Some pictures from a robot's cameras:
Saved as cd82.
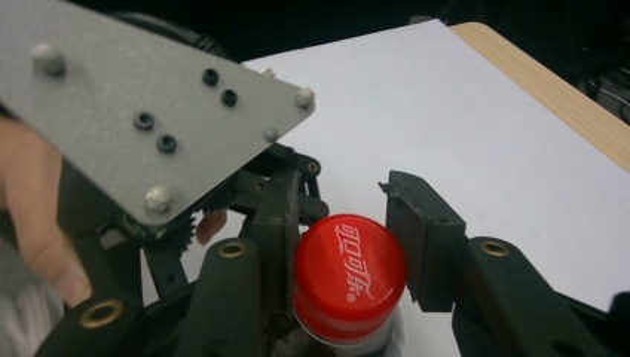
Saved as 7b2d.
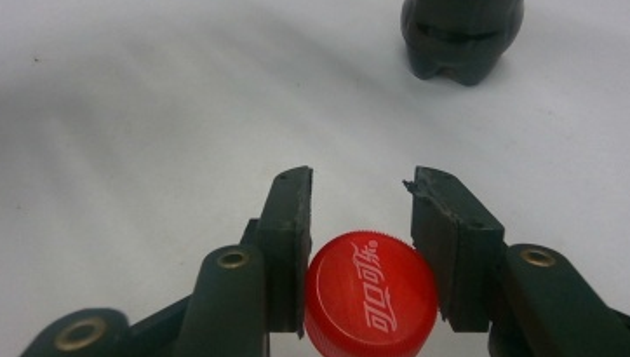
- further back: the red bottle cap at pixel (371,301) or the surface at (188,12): surface at (188,12)
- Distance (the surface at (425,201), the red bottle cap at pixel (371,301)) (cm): 2.7
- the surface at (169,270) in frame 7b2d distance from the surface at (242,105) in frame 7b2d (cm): 10.1
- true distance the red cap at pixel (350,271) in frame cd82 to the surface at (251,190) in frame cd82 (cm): 5.8
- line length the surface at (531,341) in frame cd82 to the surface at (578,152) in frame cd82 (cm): 40.7
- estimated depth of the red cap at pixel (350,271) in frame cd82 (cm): 9.4
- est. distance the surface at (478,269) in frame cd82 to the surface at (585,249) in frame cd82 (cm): 30.1
